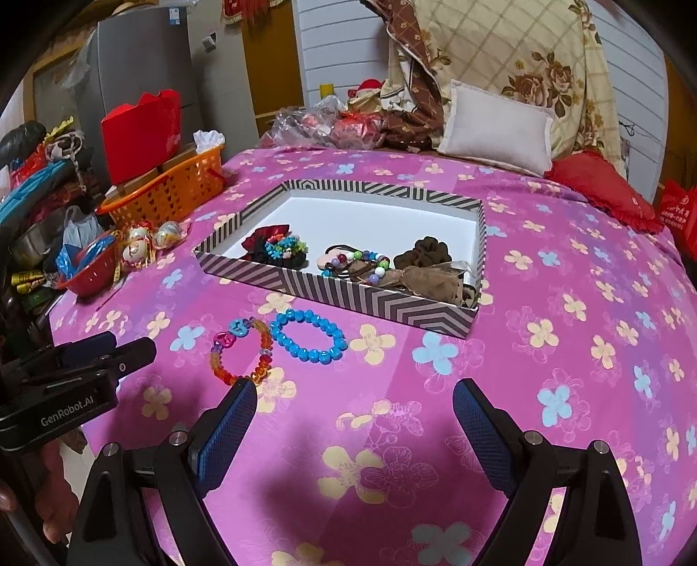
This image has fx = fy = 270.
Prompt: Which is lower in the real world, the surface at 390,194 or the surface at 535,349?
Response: The surface at 535,349.

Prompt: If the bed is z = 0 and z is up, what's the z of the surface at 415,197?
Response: 2.4cm.

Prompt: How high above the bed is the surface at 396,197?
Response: 2.0cm.

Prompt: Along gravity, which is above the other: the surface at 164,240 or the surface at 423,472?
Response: The surface at 164,240.

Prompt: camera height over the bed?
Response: 18.3cm.

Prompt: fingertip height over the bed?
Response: 6.4cm.

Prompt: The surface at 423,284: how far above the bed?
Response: 3.0cm.

